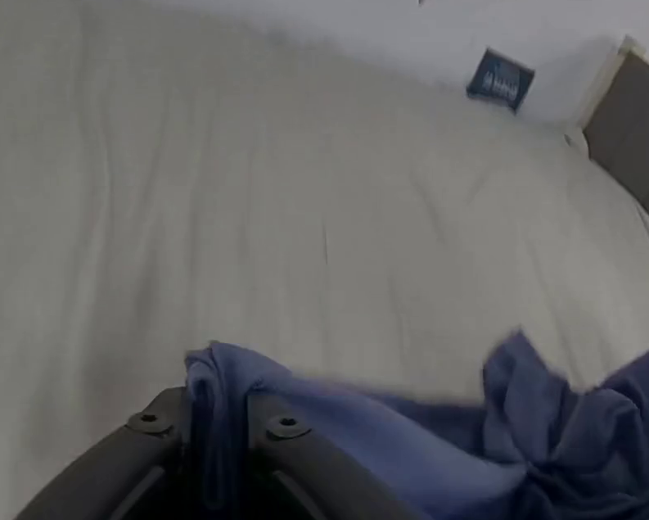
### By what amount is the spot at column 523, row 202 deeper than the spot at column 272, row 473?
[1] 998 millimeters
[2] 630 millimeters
2

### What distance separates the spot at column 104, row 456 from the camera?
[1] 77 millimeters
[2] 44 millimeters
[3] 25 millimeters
1

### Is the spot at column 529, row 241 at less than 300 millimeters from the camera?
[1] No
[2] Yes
1

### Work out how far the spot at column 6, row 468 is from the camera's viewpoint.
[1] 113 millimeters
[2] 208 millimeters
2

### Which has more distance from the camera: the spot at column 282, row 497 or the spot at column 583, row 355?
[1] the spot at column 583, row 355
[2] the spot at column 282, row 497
1

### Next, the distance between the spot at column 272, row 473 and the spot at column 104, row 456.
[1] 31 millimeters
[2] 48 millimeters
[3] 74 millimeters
1

